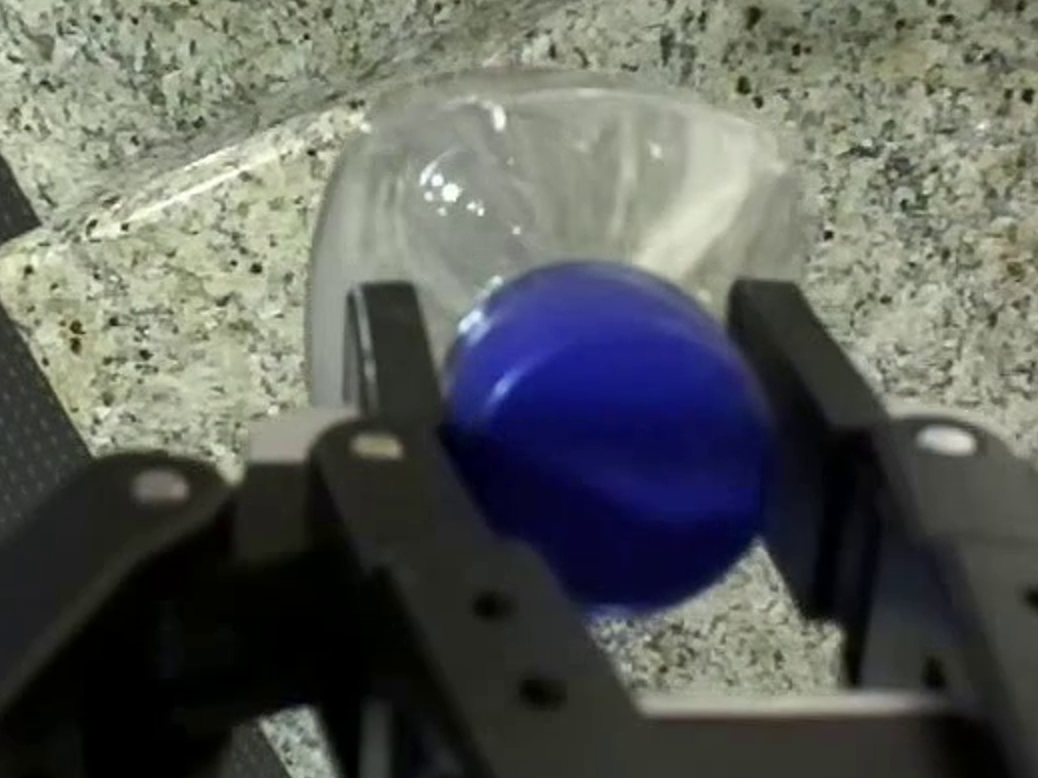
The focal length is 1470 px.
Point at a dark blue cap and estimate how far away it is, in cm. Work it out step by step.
Pixel: (609, 431)
Edges: (507, 284), (714, 581)
Apparent size = sqrt((714 - 507)**2 + (581 - 284)**2) = 362 px
Physical size ~ 3.6 cm
Distance from the camera = focal length * physical size / apparent size = 1470 * 3.6 / 362 = 14.6 cm
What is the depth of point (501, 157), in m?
0.195
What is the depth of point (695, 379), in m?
0.146
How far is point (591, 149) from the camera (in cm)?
19.4
